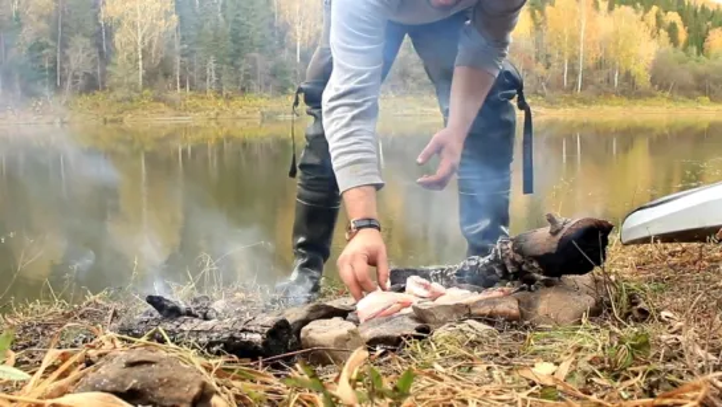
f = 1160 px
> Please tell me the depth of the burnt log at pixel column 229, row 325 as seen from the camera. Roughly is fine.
~2.6 m
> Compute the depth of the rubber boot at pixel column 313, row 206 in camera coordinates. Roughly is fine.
~3.8 m
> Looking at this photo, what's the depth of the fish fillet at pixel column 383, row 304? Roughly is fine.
~2.8 m
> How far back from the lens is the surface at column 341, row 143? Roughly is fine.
~2.9 m
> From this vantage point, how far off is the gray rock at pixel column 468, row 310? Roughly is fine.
~2.7 m
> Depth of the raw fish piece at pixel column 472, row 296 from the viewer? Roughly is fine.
~2.9 m
